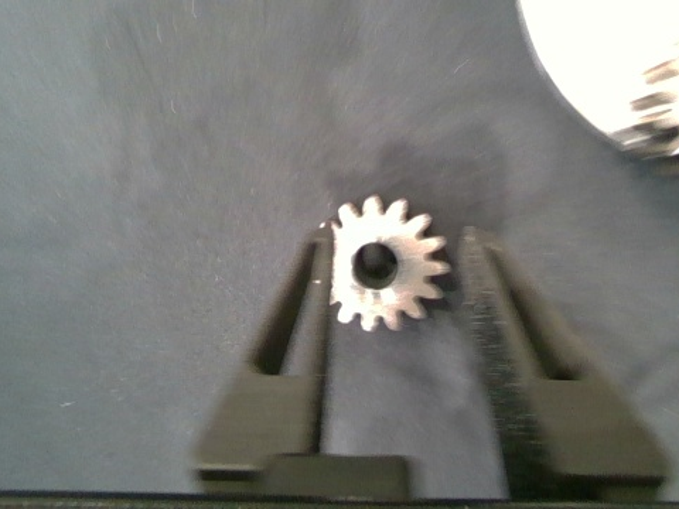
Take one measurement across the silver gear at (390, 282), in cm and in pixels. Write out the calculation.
Physical size ≈ 3.9 cm
Endpoints: (390, 207), (390, 328)
Size in the image = 328 - 207 = 121 px
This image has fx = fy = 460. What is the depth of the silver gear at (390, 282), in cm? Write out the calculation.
Depth = focal length · physical size / size in the image = 460 · 3.9 / 121 = 14.8 cm
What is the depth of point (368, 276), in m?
0.153
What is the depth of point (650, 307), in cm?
16.8
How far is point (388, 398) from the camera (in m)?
0.179
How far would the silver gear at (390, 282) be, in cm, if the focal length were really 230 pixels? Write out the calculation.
Depth = focal length · physical size / size in the image = 230 · 3.9 / 121 = 7.4 cm
